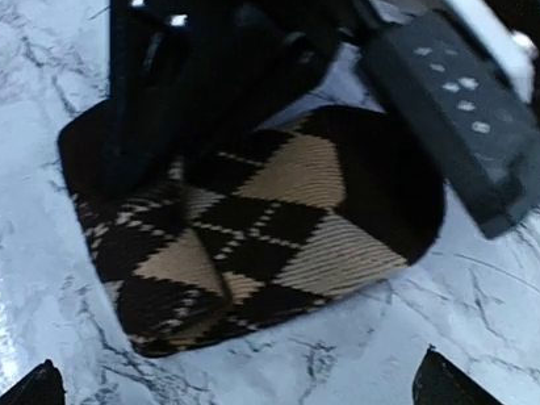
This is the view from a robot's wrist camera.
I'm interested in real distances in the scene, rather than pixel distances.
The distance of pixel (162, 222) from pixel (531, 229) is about 16 cm.
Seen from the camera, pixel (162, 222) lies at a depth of 13 cm.
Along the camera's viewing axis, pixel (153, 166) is 13 cm out.
